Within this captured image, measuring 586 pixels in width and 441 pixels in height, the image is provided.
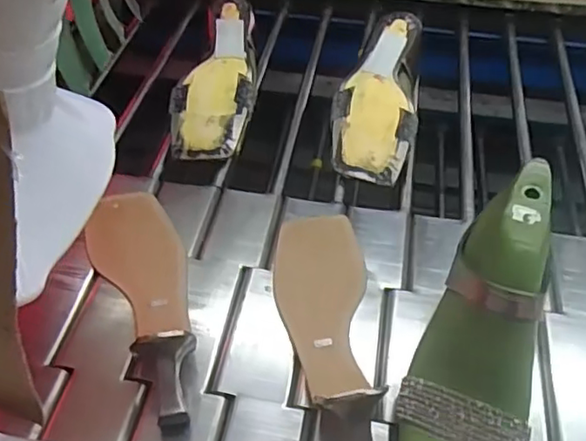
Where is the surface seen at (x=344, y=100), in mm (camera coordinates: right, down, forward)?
(53, -124, 637)

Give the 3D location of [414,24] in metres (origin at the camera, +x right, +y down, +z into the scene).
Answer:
(0.142, -0.228, 0.721)

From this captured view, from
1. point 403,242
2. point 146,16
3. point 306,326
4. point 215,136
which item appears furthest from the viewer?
point 146,16

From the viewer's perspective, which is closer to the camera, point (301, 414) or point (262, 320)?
point (301, 414)

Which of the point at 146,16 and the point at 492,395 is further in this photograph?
the point at 146,16

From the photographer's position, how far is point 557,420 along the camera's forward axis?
45.9 centimetres

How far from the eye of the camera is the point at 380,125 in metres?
0.627

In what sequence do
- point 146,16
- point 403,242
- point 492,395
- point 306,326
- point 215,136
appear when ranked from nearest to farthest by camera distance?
point 492,395 → point 306,326 → point 403,242 → point 215,136 → point 146,16

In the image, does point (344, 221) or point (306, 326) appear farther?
point (344, 221)

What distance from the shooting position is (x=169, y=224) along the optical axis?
576mm

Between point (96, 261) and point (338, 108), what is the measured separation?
0.934 feet

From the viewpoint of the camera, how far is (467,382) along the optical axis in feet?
1.447

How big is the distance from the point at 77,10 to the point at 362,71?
300mm

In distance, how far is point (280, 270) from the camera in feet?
1.771

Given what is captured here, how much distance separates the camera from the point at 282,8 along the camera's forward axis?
891 mm

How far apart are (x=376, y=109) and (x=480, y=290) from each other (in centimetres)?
27.2

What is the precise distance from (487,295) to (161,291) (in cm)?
26.5

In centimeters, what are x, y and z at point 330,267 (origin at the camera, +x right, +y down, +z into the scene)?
(3.3, 4.2, 54.1)

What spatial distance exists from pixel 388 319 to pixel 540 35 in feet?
1.858

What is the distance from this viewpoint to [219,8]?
751 millimetres

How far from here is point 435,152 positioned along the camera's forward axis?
97.4 cm

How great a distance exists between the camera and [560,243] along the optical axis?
0.575 metres

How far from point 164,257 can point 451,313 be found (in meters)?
0.253
